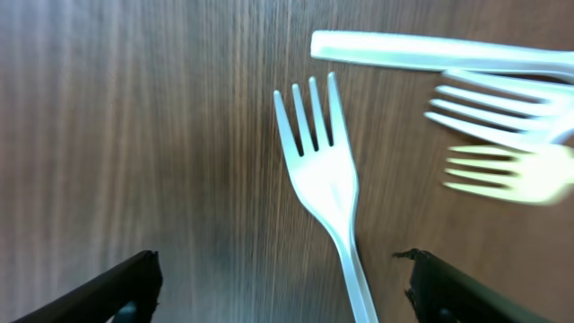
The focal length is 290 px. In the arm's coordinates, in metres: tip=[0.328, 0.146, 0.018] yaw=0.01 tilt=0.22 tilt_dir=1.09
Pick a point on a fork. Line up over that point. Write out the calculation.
Fork: pixel (321, 170)
Where the gripper would land: (277, 218)
Gap right in the picture ≈ 0.018 m
Gap up in the picture ≈ 0.023 m
Picture right, in the arm's axes = (cos(yaw), sin(yaw)) = (cos(0.01), sin(0.01)) = (1.000, 0.010)
Picture up, in the arm's axes = (-sin(yaw), cos(yaw)) = (-0.010, 1.000)
Move = gap right × picture right + gap up × picture up = 0.018 × (1.000, 0.010) + 0.023 × (-0.010, 1.000) = (0.018, 0.023) m
Goal = tip + move = (0.328, 0.146) + (0.018, 0.023) = (0.346, 0.169) m
Length of the move = √(0.018² + 0.023²) = 0.029 m
Lined up to begin with (within 0.02 m)? 0.029 ≥ 0.02, so no
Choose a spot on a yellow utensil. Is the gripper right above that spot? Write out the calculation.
Yellow utensil: pixel (539, 179)
Where the gripper would land: (277, 218)
Gap right in the picture ≈ 0.115 m
Gap up in the picture ≈ 0.018 m
Picture right, in the arm's axes = (cos(yaw), sin(yaw)) = (cos(0.01), sin(0.01)) = (1.000, 0.010)
Picture up, in the arm's axes = (-sin(yaw), cos(yaw)) = (-0.010, 1.000)
Move = gap right × picture right + gap up × picture up = 0.115 × (1.000, 0.010) + 0.018 × (-0.010, 1.000) = (0.115, 0.019) m
Goal = tip + move = (0.328, 0.146) + (0.115, 0.019) = (0.443, 0.165) m
Length of the move = √(0.115² + 0.019²) = 0.117 m
Lined up (within 0.02 m)? 0.117 ≥ 0.02, so no
